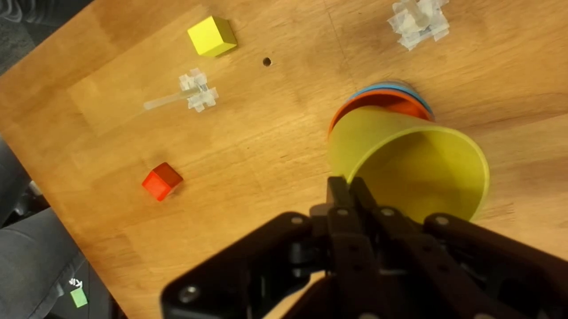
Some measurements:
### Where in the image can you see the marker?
I don't see any marker in this image.

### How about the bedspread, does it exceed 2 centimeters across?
I don't see any bedspread in this image.

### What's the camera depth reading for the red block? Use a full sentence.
The photo places the red block at a depth of 44 centimeters.

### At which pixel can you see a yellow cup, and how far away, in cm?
(421, 177), 22 centimeters

